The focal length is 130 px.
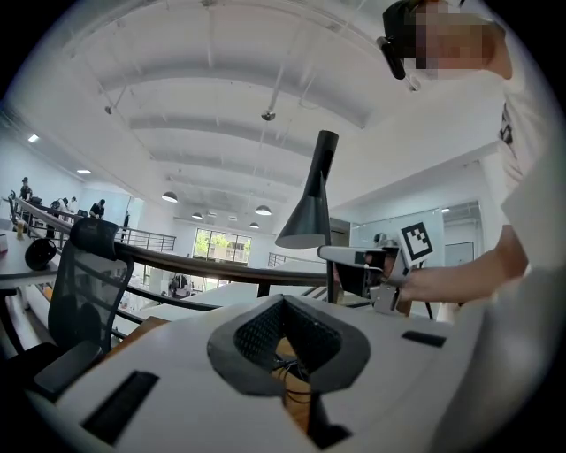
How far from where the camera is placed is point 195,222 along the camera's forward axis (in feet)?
20.212

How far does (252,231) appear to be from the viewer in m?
6.556

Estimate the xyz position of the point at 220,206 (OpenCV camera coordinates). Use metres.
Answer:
(-3.163, -1.040, 6.383)

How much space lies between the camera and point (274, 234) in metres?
6.714

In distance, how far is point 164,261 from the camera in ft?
1.623

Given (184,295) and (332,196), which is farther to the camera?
(184,295)

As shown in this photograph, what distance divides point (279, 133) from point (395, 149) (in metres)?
2.499

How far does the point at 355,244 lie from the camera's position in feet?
13.427

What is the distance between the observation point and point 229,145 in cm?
332.0

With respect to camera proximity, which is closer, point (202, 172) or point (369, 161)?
point (369, 161)

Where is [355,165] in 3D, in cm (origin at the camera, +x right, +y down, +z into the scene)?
(138.7, -116.5, 223.0)

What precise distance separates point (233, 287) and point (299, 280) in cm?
169.0

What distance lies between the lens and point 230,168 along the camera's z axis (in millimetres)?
4186

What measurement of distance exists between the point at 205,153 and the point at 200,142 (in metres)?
0.516

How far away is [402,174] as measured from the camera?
1337mm

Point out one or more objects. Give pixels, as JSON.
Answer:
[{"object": "shade", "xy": [304, 218]}]

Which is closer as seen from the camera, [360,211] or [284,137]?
[284,137]

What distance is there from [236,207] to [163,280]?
6.660 m
